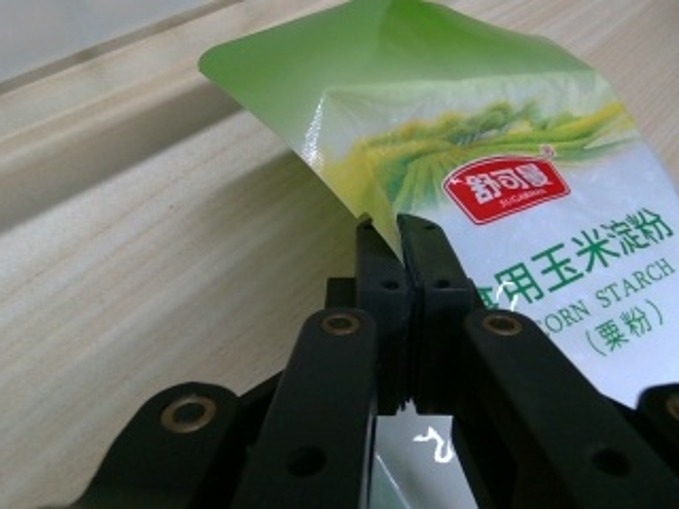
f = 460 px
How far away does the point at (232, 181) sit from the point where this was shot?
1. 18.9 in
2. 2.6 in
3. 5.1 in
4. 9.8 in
3.
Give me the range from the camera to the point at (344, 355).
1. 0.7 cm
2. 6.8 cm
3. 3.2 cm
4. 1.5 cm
2.
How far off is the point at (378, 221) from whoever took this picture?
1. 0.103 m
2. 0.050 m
1.
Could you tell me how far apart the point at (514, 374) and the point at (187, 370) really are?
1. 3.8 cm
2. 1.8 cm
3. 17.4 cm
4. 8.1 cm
4.
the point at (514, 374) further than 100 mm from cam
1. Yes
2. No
2.
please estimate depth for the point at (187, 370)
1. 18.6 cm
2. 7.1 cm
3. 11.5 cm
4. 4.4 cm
3.
